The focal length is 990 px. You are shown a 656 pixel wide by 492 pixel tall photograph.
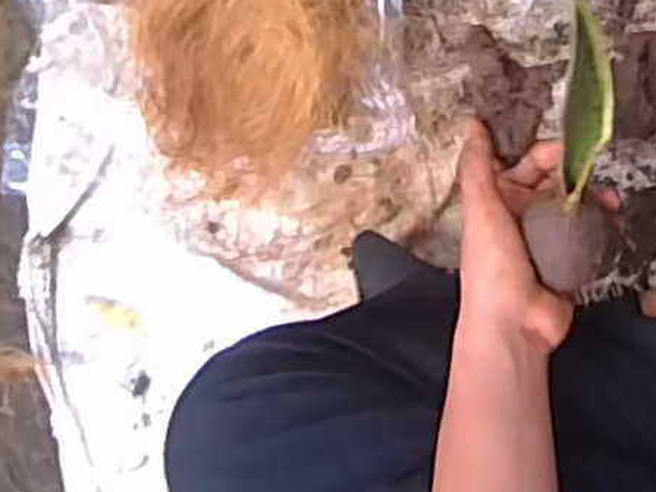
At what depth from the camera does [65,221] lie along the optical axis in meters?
0.797

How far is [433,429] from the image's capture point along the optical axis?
0.523m

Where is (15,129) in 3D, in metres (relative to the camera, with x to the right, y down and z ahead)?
(-0.217, -0.088, 0.795)

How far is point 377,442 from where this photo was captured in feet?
1.645

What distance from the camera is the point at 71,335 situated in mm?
791

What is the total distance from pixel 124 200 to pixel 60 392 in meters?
0.143

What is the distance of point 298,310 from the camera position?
0.754 m

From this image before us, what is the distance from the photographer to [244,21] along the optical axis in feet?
2.526

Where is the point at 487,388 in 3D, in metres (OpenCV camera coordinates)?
(0.084, 0.073, 0.509)

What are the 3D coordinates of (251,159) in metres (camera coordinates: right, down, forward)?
(-0.051, -0.066, 0.765)

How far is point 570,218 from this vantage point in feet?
1.671

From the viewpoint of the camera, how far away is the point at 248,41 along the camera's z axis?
0.776 metres

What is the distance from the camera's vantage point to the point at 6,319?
2.622ft
